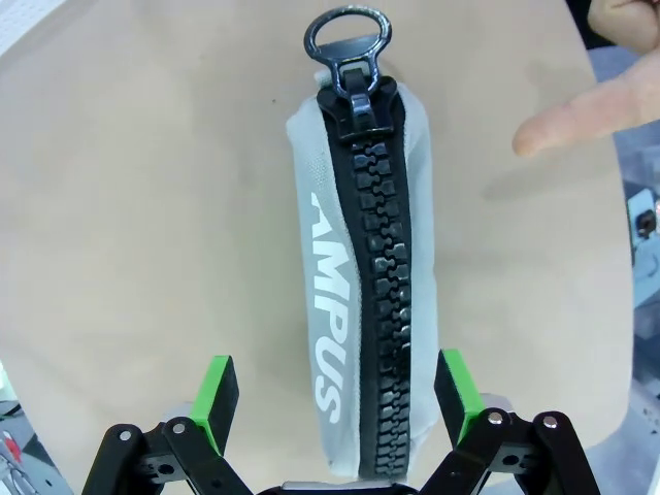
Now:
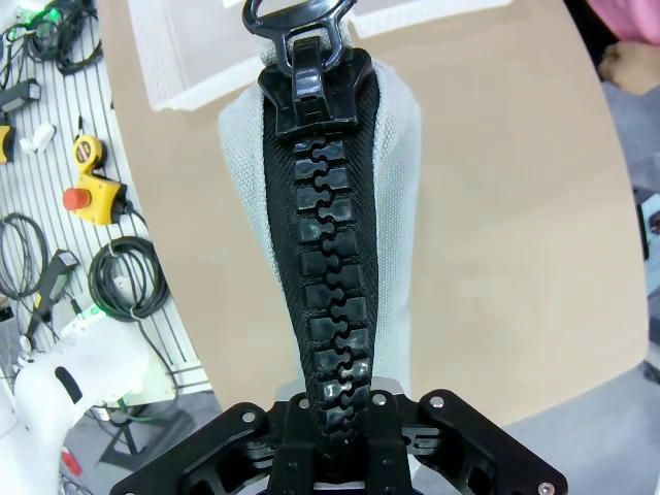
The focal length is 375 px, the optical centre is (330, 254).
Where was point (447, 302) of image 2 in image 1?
[257, 326]
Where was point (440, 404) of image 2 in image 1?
on the gripper
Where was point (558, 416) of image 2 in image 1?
hidden
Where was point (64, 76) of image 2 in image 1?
out of view
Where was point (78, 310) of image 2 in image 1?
out of view
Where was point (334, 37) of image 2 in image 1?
moved
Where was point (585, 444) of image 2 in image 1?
hidden
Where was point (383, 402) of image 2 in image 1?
on the gripper
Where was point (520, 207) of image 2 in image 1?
hidden
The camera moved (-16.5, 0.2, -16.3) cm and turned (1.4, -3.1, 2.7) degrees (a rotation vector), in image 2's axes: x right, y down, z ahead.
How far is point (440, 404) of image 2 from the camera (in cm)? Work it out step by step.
Same point in image 1: it moves with the camera, so can't triangulate
Depth by eye ≈ 10.1 cm
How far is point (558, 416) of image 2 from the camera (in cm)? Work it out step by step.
Same point in image 1: hidden, so can't triangulate
Depth by eye ≈ 133.9 cm
